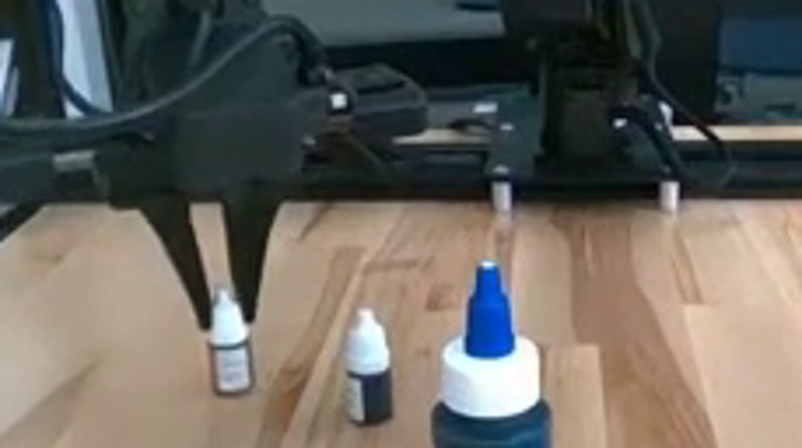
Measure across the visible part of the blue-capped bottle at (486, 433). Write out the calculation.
Physical size ≈ 3.2 cm
Opposite edges: (437, 438), (552, 428)
Apparent size = √((552 − 437)² + (438 − 428)²) = 115 px
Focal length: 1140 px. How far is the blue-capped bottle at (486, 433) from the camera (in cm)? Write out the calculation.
Distance from the camera = focal length × physical size / apparent size = 1140 × 3.2 / 115 = 31.7 cm
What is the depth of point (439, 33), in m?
1.006
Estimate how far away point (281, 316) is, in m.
0.587
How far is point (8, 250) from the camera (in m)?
0.687
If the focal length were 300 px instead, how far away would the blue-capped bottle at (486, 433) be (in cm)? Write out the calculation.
Distance from the camera = focal length × physical size / apparent size = 300 × 3.2 / 115 = 8.3 cm
